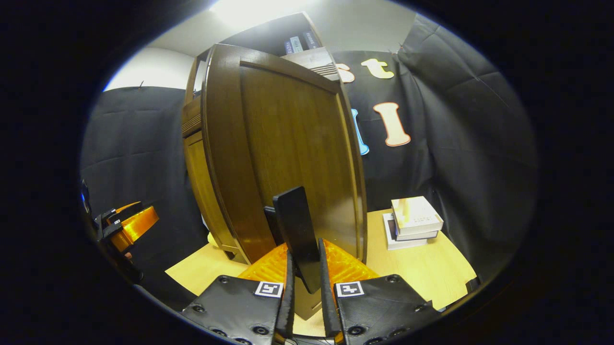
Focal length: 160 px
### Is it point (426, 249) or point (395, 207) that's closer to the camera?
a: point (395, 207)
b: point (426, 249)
b

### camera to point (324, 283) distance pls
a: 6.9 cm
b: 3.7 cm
a

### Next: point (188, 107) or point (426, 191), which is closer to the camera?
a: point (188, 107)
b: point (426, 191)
a

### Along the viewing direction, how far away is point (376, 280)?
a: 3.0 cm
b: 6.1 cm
b

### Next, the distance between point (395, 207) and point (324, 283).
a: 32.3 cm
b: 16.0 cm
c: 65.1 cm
c

